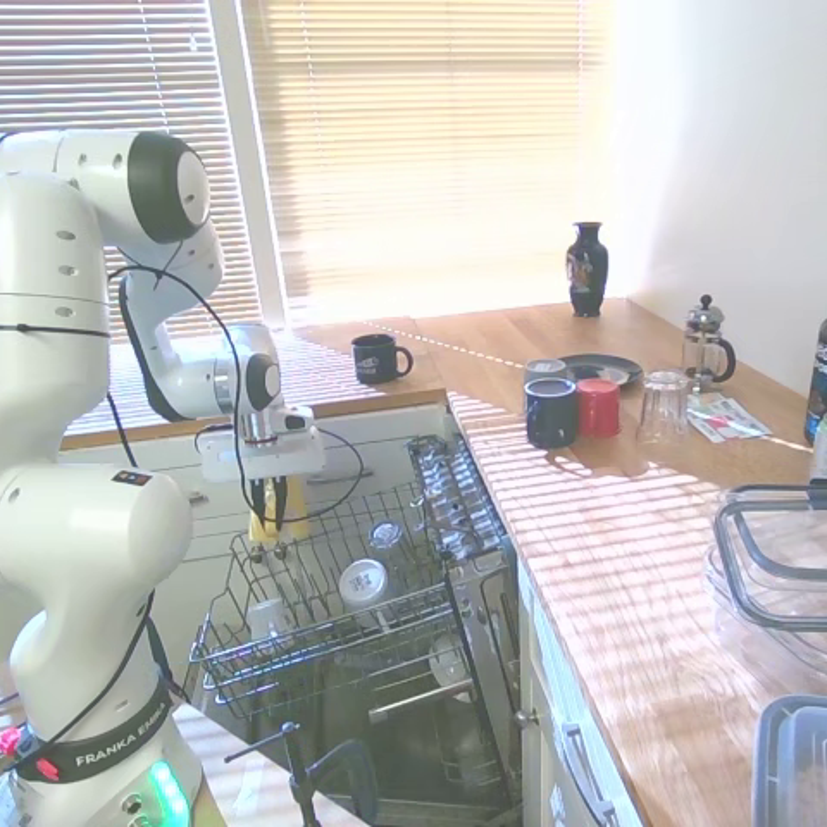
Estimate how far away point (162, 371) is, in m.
0.94
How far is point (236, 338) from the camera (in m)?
1.02
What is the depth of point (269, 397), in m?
1.00
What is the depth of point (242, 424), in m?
1.07
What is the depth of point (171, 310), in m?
0.83
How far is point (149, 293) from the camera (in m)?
0.81
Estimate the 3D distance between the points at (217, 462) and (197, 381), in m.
0.19
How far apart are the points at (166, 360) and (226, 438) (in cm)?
20.0
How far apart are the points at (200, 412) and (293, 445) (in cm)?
17.9
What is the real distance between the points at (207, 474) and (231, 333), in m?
0.24
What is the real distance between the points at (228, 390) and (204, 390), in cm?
3.4
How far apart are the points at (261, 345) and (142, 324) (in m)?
0.20
